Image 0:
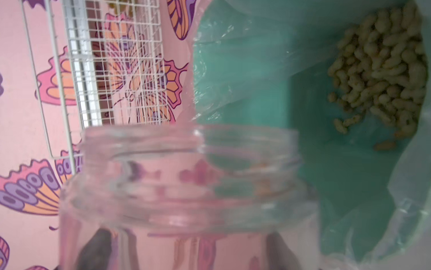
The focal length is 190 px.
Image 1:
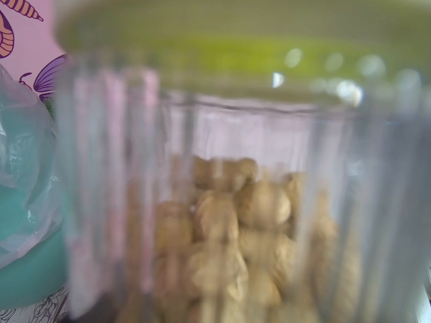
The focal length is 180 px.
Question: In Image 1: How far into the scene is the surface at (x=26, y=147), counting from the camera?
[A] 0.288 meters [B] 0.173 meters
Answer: [B]

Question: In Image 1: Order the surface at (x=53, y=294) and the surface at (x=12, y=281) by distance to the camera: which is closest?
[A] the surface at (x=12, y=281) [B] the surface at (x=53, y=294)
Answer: [A]

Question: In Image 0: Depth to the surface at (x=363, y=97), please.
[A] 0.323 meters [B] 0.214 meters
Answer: [A]

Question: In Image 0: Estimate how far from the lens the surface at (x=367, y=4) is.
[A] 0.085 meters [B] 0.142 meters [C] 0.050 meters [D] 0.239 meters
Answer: [D]

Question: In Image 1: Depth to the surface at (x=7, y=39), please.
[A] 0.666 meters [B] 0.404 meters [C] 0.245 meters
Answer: [B]

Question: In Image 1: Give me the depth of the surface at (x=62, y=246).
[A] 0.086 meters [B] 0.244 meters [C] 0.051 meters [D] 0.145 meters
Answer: [B]

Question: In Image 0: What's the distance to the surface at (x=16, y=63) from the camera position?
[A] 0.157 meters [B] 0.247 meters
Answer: [B]

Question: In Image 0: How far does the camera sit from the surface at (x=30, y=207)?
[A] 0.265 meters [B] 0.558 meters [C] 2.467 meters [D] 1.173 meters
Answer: [A]

